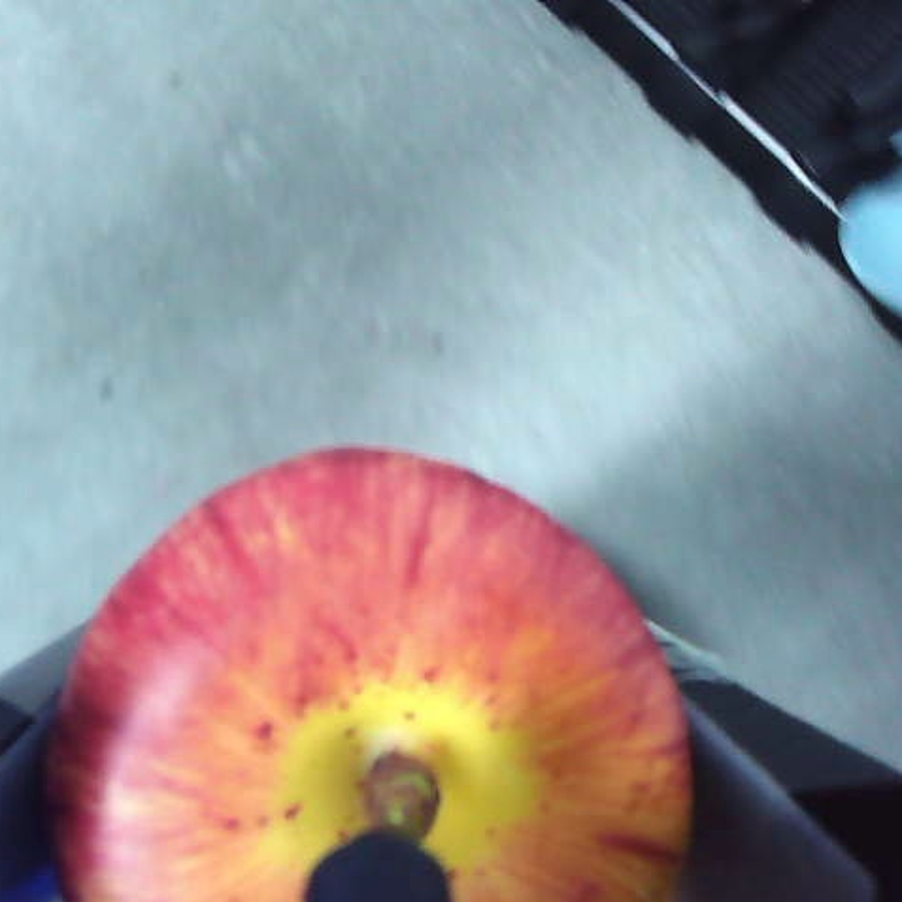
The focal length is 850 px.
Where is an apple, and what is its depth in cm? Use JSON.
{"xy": [368, 640], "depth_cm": 10.1}
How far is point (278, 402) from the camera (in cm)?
30.2
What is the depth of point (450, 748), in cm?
10.2
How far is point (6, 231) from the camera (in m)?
0.32
